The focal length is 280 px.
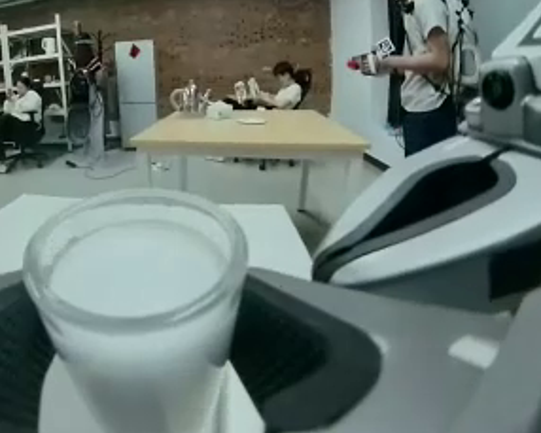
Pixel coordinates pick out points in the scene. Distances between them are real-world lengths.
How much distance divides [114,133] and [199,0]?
217.2 cm

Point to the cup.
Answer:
(137,381)

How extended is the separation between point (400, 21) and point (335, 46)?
3.305 feet

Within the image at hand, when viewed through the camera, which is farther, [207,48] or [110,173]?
[207,48]

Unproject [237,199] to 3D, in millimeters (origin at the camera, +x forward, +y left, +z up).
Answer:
(2241, 244, 125)

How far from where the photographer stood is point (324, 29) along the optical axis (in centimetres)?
352.9

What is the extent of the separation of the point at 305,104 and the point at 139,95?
89.14 inches

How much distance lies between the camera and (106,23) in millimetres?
2775

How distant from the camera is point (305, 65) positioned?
367.6cm

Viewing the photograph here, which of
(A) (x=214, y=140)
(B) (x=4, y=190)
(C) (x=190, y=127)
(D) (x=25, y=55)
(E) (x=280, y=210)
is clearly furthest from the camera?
(D) (x=25, y=55)

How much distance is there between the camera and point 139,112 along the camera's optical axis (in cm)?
300.8

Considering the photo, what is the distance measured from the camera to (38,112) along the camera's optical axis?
2.17m

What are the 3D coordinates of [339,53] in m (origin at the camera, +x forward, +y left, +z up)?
(3.483, -1.016, 1.974)

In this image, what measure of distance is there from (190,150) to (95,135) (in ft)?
7.40

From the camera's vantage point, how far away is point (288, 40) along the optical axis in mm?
3479

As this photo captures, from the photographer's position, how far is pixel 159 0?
2.84 meters

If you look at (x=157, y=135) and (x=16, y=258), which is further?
(x=157, y=135)

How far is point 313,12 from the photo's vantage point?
3.39 metres
